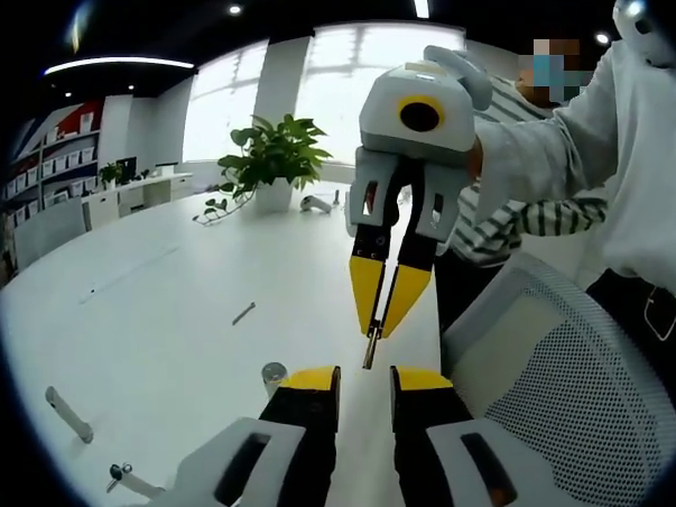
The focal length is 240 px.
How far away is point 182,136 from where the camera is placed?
3.126 m

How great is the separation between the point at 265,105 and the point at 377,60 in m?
1.440

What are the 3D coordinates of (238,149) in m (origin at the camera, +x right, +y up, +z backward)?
(-1.406, 1.430, -2.855)

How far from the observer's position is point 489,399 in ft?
0.577

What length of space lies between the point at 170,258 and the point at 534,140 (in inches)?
25.90

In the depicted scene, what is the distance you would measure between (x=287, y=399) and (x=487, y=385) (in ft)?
0.771

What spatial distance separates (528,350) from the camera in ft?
0.549

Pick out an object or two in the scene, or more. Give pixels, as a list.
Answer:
- held cotter pin (370, 350)

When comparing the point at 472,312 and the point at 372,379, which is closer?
the point at 372,379

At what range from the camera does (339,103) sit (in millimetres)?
2221

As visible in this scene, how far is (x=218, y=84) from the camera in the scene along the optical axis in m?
2.661

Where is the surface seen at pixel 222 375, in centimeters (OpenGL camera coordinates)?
(-12.6, -12.6, -20.5)

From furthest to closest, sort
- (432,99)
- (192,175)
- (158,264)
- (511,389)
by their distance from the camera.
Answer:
(192,175) > (158,264) > (511,389) > (432,99)

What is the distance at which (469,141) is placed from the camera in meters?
0.122

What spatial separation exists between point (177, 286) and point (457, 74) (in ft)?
1.499

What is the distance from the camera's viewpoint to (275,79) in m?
2.297

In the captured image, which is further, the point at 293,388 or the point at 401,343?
the point at 401,343

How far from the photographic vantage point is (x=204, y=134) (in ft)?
9.794
